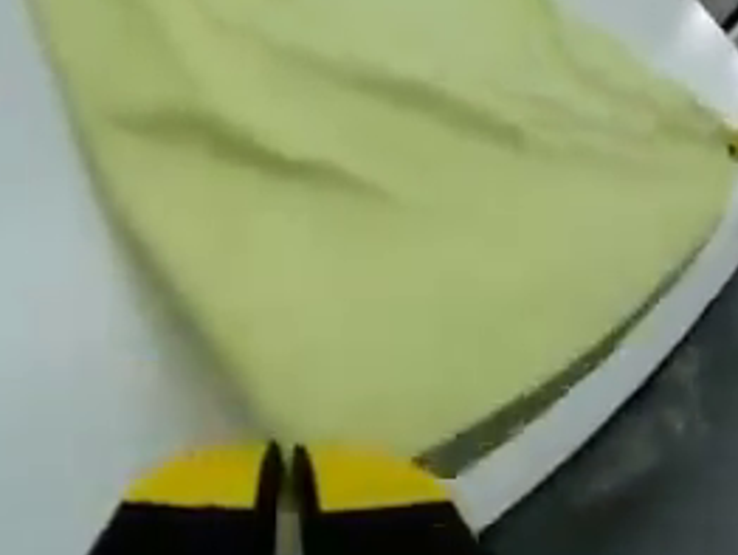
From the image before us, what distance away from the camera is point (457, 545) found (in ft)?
0.27

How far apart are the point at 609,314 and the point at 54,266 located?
218mm

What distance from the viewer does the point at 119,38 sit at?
0.19 meters

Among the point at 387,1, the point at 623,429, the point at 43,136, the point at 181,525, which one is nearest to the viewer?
the point at 181,525

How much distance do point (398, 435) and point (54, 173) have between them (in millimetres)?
132

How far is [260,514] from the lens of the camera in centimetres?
9.2

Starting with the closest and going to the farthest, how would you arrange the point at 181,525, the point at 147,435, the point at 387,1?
the point at 181,525
the point at 147,435
the point at 387,1

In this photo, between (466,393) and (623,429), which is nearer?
(466,393)

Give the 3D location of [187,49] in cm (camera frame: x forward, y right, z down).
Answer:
(20.6, -6.8, -8.6)

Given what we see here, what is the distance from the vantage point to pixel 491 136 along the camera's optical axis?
0.27 meters

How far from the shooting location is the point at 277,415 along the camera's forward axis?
0.535 ft

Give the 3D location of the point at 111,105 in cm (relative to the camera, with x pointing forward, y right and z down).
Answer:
(18.2, -8.7, -5.7)

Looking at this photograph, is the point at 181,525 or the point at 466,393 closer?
the point at 181,525

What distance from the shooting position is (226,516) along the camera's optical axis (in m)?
0.09

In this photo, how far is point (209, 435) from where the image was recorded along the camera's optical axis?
154mm

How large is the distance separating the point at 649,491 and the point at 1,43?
12.15 inches

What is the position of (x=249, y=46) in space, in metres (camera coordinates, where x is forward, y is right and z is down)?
(0.224, -0.047, -0.093)

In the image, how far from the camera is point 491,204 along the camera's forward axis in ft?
0.77

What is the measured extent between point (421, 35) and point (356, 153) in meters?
0.11

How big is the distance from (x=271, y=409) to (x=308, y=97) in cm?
12.6

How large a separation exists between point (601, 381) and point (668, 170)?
0.17 m

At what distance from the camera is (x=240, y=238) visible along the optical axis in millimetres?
183

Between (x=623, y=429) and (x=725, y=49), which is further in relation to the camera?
(x=725, y=49)
